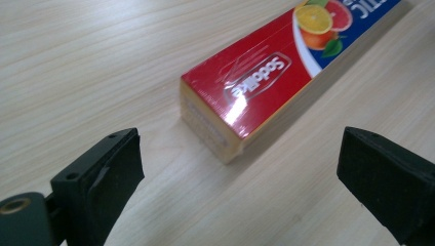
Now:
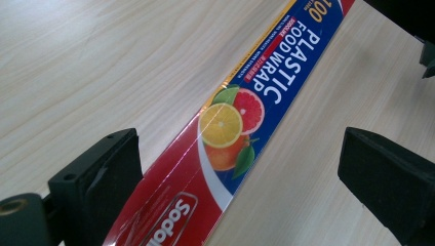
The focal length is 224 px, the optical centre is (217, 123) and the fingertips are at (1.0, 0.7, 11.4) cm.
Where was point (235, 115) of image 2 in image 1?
[326, 15]
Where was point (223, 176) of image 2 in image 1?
[313, 53]
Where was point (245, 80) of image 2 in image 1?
out of view
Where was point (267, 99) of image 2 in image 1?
[354, 13]
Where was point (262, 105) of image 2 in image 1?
[350, 15]
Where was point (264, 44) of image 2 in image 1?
out of view
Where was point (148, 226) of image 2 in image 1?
[247, 67]
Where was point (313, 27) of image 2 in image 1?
out of view
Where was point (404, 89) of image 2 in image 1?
out of view
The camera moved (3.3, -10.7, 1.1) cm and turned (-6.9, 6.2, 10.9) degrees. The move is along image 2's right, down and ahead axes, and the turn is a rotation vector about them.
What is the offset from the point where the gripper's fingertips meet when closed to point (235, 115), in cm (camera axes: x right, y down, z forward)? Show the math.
Same point in image 1: (326, 15)
Lens distortion: small
With the camera's turn undone = (326, 15) rotated by (6.9, -6.2, -10.9) degrees = (279, -32)
Disparity in y = -32 - 115 = -147 px
Pixels from centre = -32 - 123 = -155 px
Depth = (focal length * move down - pixels from centre * move ahead) / disparity = (224 * (-10.7) - (-155) * 1.1) / (-147) = (-2396.8 - (-170.5)) / (-147) = -2226.3 / (-147) = 15.1 cm
Right of the camera = (x - centre x) * depth / focal length = (235 - 217) * 15.1 / 224 = 1.2 cm
Down from the camera = (y - centre y) * depth / focal length = (115 - 123) * 15.1 / 224 = -0.5 cm
Offset = (right, down, depth) - fingertips = (1.2, -0.5, 15.1) - (1.0, 0.7, 11.4) = (0.2, -1.2, 3.7) cm
Would the fingertips close on that exact spot? no
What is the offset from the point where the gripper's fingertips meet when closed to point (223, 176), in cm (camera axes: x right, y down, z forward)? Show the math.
Same point in image 1: (313, 53)
Lens distortion: small
With the camera's turn undone = (313, 53) rotated by (6.9, -6.2, -10.9) degrees = (272, 10)
Disparity in y = 10 - 176 = -166 px
Pixels from centre = 10 - 123 = -113 px
Depth = (focal length * move down - pixels from centre * move ahead) / disparity = (224 * (-10.7) - (-113) * 1.1) / (-166) = (-2396.8 - (-124.3)) / (-166) = -2272.5 / (-166) = 13.7 cm
Right of the camera = (x - centre x) * depth / focal length = (223 - 217) * 13.7 / 224 = 0.4 cm
Down from the camera = (y - centre y) * depth / focal length = (176 - 123) * 13.7 / 224 = 3.2 cm
Offset = (right, down, depth) - fingertips = (0.4, 3.2, 13.7) - (1.0, 0.7, 11.4) = (-0.6, 2.5, 2.3) cm
Would the fingertips close on that exact spot? no
